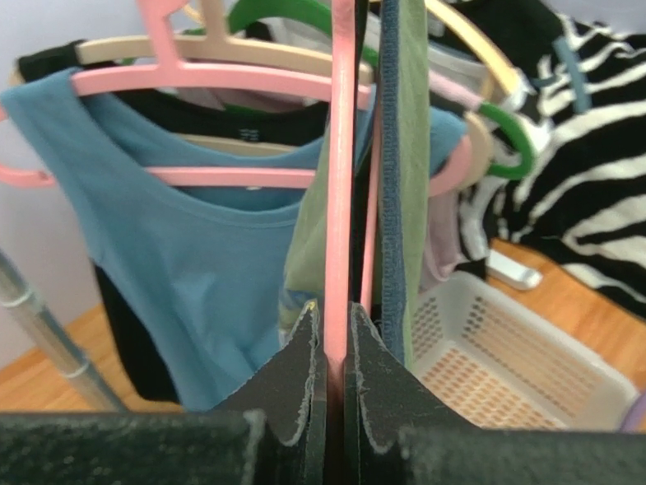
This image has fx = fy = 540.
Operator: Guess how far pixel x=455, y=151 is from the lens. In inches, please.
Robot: about 14.9 in
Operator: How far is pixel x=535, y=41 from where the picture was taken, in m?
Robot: about 0.421 m
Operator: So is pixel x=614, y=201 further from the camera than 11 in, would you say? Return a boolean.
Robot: true
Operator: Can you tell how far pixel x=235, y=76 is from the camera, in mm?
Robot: about 380 mm
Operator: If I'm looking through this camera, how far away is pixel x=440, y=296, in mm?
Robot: about 660 mm
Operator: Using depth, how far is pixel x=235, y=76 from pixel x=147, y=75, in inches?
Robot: about 2.6 in
